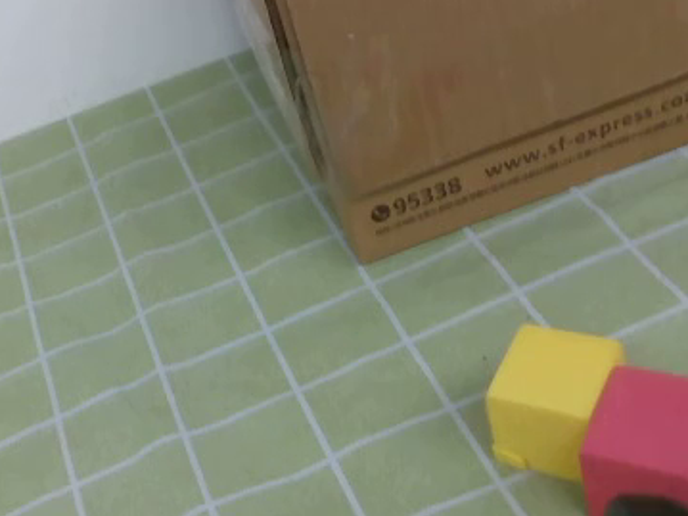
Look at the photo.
The real width of the yellow cube located at (545, 394) is roughly 33 millimeters.
The object referred to as the yellow cube located at (545, 394) is roughly 50 millimeters long.
The camera is separated from the yellow cube located at (545, 394) by 383 millimeters.
The depth of the red cube located at (660, 428) is 360 millimeters.
